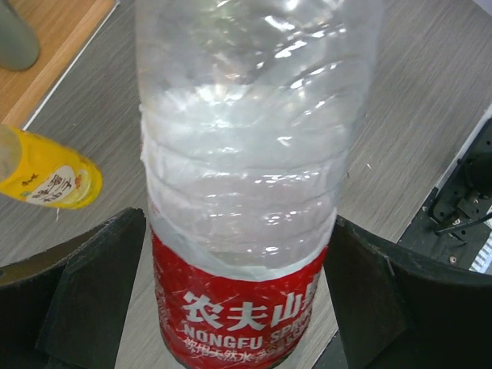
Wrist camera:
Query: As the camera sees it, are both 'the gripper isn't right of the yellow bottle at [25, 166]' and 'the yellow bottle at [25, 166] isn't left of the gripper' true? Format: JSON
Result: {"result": "no"}
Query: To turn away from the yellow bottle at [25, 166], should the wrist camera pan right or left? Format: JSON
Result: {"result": "right"}
